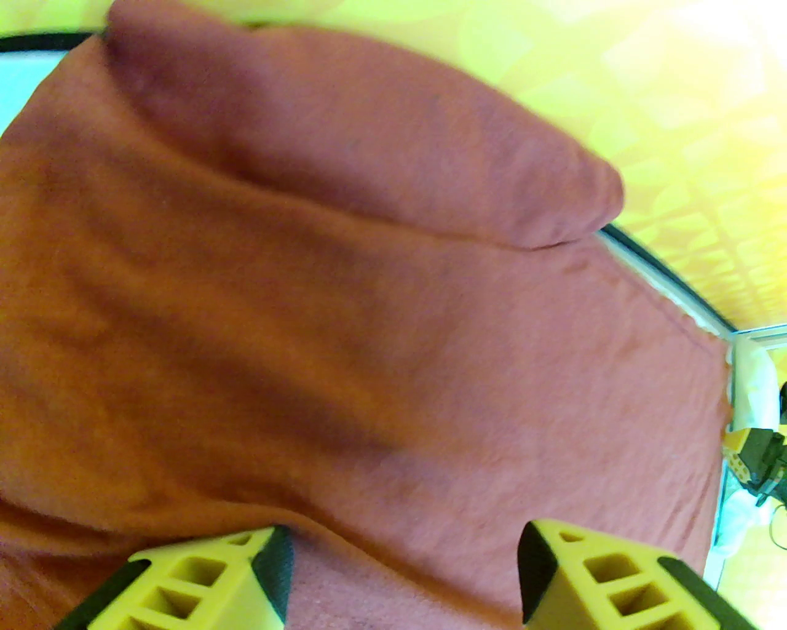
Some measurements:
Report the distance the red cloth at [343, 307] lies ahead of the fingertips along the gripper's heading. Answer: approx. 43 millimeters
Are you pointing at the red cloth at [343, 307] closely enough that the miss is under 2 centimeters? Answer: no
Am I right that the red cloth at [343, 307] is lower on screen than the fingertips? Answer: no
